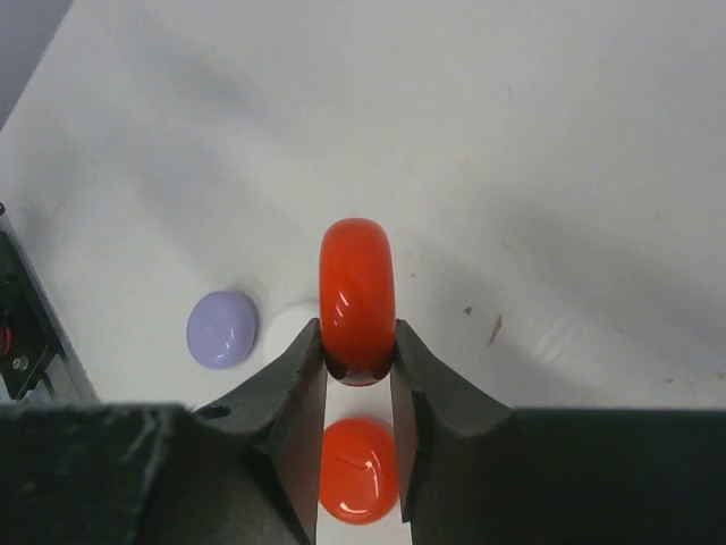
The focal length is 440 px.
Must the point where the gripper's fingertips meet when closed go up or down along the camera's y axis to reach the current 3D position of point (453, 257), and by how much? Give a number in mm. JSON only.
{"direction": "up", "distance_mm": 27}

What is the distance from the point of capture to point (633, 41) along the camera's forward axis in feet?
0.688

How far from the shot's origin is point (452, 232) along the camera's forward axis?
0.233m

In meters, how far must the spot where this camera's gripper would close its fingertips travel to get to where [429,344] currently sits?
0.086

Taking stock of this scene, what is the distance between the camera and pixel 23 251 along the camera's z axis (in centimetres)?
45.1

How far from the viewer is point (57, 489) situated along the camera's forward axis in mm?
30

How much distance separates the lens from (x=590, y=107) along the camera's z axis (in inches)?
8.38

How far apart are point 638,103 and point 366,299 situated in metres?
0.178

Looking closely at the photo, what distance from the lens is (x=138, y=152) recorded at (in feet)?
1.271

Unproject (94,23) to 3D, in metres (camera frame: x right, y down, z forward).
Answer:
(-0.297, -0.278, 0.481)

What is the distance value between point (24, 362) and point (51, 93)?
1.012 ft

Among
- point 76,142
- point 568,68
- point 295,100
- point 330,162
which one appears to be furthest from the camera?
point 76,142

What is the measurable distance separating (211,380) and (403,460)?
216 millimetres

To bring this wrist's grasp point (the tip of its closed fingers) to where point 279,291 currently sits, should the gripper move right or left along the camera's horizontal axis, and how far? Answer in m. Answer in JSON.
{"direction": "left", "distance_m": 0.052}

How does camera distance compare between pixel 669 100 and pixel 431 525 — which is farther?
pixel 669 100

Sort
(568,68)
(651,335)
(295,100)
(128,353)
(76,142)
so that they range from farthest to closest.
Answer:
1. (76,142)
2. (128,353)
3. (295,100)
4. (568,68)
5. (651,335)

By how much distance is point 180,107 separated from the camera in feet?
1.217

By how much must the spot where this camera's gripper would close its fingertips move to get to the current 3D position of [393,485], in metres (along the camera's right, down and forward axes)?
(0.015, 0.079, 0.054)

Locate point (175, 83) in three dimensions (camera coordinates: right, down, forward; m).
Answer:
(-0.166, -0.168, 0.383)

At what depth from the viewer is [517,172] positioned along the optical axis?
223mm

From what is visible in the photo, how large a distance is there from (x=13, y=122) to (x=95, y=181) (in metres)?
0.232

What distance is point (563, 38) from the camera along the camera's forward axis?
0.227 meters

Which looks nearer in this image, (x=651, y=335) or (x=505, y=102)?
(x=651, y=335)

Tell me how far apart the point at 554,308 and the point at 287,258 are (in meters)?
0.160

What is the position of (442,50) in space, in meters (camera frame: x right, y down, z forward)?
(0.046, -0.133, 0.260)

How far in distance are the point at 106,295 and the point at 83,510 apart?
390 mm

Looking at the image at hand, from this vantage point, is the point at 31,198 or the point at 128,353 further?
the point at 31,198
